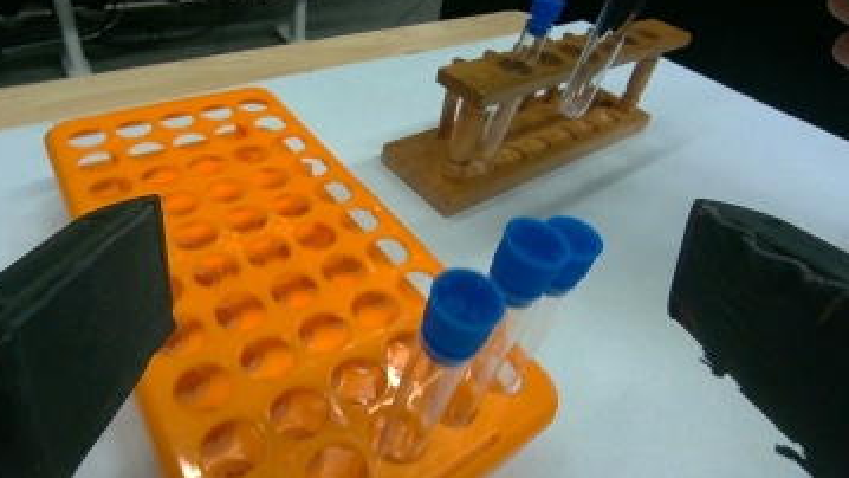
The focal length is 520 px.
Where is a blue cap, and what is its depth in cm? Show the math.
Position in the image: (464, 311)
Edge pixels: (431, 354), (483, 275)
Size in pixels = sqrt((483 - 431)^2 + (354 - 275)^2) = 95 px
Actual size: about 2.1 cm
Depth = focal length * actual size / size in pixels = 520 * 2.1 / 95 = 11.5 cm
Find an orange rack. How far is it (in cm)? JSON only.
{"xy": [303, 273], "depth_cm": 20.5}
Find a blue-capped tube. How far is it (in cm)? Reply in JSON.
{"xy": [533, 252], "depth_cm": 12.2}
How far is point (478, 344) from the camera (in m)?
0.110
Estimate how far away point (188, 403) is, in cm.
16.2
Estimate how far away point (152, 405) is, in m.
0.157
